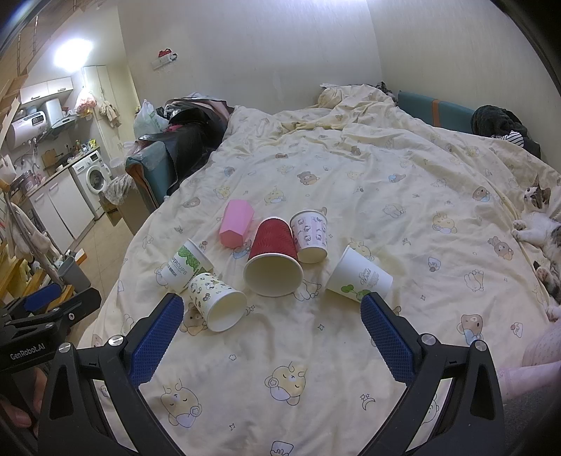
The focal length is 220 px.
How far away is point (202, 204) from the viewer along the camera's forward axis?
21.66 inches

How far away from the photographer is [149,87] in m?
1.282

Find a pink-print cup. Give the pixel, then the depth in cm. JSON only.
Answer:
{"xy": [310, 235], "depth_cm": 34.9}

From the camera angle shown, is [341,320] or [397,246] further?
[397,246]

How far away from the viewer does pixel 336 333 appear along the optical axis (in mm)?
259

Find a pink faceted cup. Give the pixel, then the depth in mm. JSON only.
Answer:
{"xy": [236, 222], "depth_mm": 430}

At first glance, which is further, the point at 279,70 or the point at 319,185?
the point at 279,70

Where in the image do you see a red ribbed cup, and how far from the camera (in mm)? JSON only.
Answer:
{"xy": [273, 261], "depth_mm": 299}

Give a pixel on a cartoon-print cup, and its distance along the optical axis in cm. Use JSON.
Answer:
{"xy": [217, 301], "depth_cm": 26.3}

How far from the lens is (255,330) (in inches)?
11.13

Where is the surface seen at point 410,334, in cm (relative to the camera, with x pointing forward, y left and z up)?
(6.7, -5.6, -4.1)

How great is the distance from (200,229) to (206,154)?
70.4cm

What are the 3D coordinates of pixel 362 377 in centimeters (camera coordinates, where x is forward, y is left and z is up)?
(19.7, -10.7, -17.0)

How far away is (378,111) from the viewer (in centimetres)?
96.8

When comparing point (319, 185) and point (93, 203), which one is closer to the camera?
point (319, 185)

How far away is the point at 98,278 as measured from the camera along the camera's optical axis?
4.056ft

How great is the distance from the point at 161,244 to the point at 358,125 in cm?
102.1

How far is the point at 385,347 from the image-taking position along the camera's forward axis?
77mm

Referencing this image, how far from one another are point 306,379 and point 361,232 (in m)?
0.281

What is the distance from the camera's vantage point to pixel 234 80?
1.349 meters

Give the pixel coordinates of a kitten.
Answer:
(540, 224)

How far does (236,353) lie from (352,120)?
4.043ft
